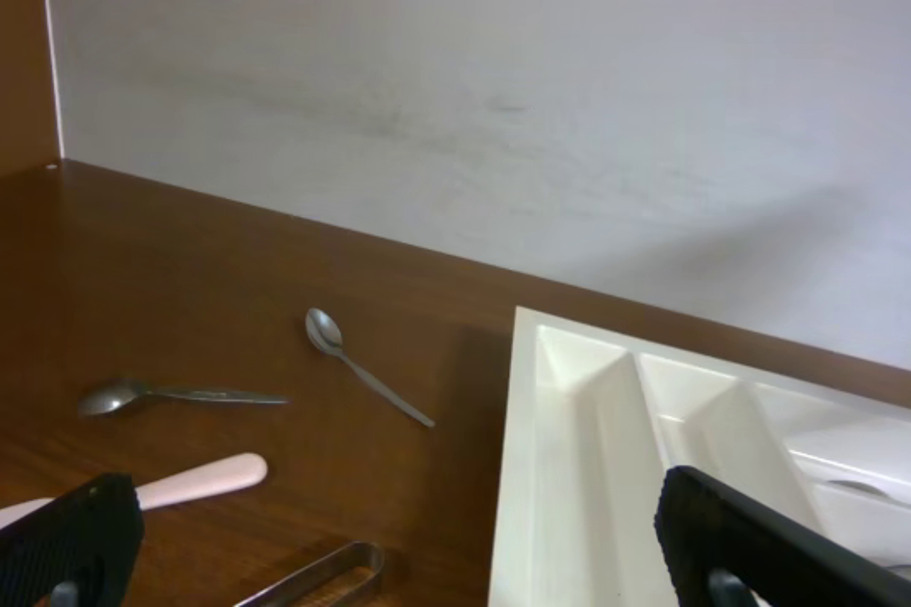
Question: Would the steel spoon seen at (324, 334) remain out ahead of the end effector after it moves 0.75m forward?
Answer: nope

Question: Measured only along the gripper's pointing direction, how far away from the fingertips is the slim silver utensil seen at (122, 390)? Measure in m. Number only.
Answer: 0.217

Question: Tell me whether the steel spoon seen at (324, 334) is left or right of the end effector.
Answer: left

Question: Estimate the left/right move needed to align the gripper with the slim silver utensil seen at (122, 390). Measure in m. Number only. Count right as positive.
Answer: -0.179

